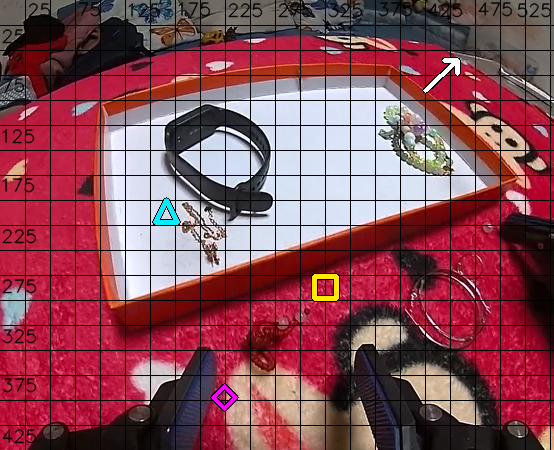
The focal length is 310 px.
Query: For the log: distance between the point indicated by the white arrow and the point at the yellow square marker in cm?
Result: 58.2 centimeters
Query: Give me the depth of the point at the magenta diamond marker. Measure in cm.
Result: 12.3 centimeters
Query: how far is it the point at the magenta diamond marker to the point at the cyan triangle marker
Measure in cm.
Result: 11.5 centimeters
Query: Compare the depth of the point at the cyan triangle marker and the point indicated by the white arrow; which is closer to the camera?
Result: The point at the cyan triangle marker
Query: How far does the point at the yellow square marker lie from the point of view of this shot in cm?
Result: 16.2 centimeters
